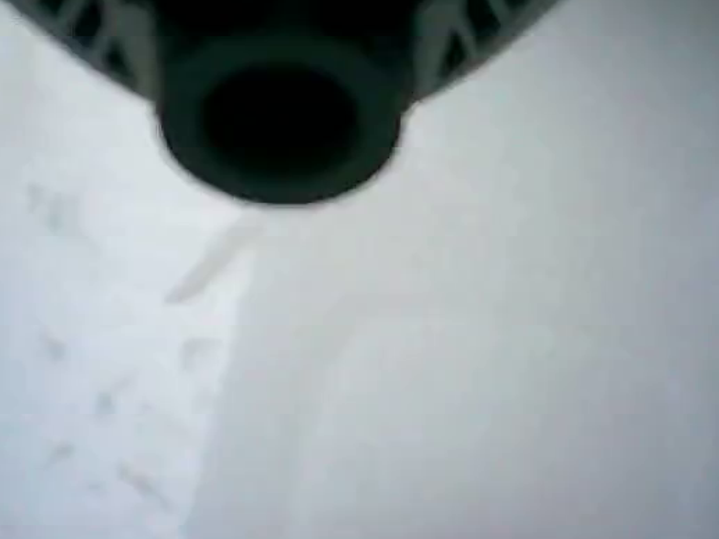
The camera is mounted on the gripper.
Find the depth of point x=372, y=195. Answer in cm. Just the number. 21.8
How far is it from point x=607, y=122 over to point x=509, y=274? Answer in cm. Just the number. 6.0
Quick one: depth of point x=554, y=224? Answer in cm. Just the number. 22.5
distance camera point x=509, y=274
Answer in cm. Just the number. 23.1
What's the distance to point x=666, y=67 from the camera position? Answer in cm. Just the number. 21.0
